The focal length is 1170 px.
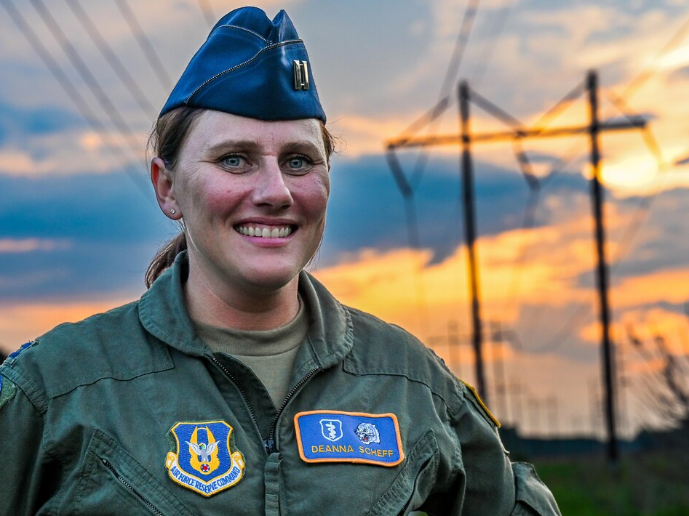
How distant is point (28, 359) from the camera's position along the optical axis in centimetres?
288

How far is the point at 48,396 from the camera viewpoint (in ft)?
9.23

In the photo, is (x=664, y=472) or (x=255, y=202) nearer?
(x=255, y=202)

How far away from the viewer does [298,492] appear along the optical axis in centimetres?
284

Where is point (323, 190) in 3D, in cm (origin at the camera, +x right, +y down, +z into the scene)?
(-5, -17, 296)

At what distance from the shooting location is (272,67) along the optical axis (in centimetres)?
308

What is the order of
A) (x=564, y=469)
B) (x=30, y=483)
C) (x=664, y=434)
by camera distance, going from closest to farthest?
(x=30, y=483)
(x=664, y=434)
(x=564, y=469)

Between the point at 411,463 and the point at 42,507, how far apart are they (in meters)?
0.93

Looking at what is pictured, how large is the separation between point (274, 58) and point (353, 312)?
0.76 m

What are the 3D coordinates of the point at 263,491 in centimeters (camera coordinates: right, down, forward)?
(-19, 56, 280)

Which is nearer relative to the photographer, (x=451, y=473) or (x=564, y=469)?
(x=451, y=473)

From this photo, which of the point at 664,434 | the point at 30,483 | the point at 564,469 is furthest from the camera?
the point at 564,469

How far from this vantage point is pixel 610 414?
2193 centimetres

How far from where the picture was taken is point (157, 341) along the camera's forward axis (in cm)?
297

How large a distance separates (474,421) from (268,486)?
2.47ft

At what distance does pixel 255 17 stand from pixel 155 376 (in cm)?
101

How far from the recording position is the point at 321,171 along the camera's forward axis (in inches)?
117

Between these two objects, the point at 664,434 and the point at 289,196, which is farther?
the point at 664,434

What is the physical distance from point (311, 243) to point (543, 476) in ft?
88.5

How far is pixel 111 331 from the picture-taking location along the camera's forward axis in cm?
300

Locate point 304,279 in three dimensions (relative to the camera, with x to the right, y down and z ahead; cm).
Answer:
(-11, 6, 325)

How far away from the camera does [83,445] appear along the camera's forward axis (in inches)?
109

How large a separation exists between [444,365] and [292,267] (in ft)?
2.29
